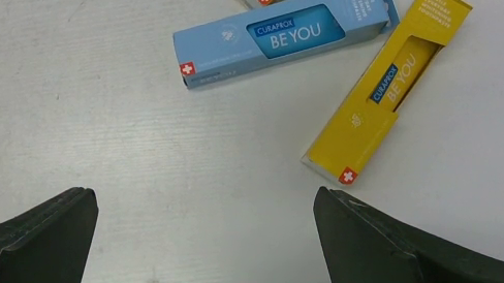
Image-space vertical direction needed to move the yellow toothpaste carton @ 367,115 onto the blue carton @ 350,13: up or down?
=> Up.
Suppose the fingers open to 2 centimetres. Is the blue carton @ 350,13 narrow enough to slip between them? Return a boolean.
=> False
